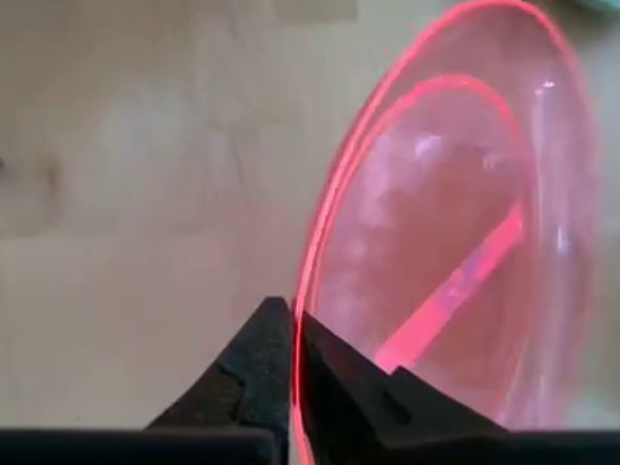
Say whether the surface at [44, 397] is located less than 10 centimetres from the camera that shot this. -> No.
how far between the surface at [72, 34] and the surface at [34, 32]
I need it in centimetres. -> 1.5 centimetres.
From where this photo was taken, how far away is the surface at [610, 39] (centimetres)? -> 38.5 centimetres.
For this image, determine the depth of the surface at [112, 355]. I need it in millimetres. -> 211 millimetres.
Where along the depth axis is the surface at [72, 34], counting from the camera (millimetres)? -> 209 millimetres.
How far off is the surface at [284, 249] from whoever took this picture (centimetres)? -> 25.4 centimetres.
